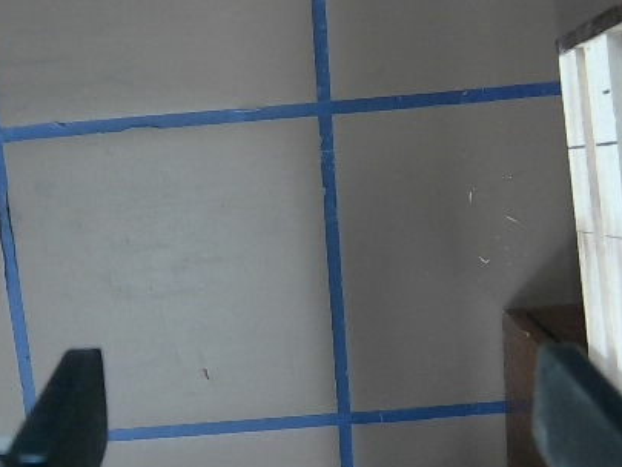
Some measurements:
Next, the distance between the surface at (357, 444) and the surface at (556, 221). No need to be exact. ~225 mm
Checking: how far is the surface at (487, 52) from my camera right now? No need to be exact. ~504 mm
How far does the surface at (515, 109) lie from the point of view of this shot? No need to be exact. ~514 mm
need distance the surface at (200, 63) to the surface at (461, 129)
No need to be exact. ~192 mm
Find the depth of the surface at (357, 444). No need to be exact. ~568 mm
